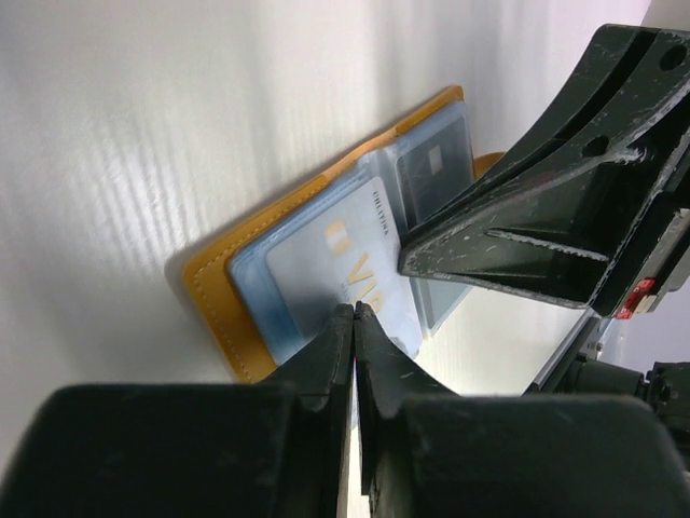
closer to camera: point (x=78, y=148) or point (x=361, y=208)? point (x=78, y=148)
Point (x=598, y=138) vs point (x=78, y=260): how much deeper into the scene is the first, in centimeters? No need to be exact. 5 cm
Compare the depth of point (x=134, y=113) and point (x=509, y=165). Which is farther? point (x=509, y=165)
